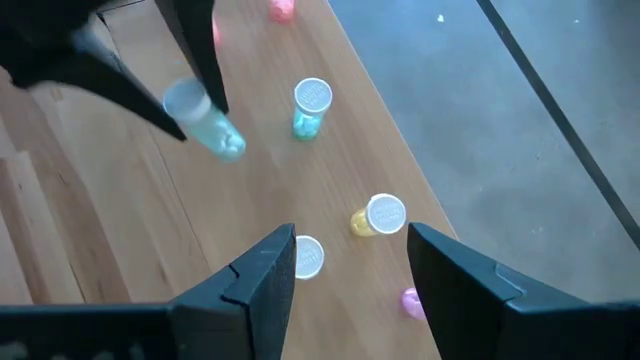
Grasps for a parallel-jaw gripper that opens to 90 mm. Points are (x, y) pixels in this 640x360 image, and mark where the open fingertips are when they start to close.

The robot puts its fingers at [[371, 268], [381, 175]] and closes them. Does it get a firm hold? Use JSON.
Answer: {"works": true}

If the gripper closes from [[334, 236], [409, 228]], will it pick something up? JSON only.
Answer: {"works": true}

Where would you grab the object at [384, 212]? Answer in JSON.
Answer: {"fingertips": [[359, 188], [383, 250]]}

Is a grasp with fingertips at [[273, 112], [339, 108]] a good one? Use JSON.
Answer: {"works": true}

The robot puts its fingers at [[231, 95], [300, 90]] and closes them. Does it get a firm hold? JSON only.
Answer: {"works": false, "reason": "finger_hits_object"}

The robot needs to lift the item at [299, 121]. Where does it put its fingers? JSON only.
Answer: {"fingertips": [[277, 103], [336, 122]]}

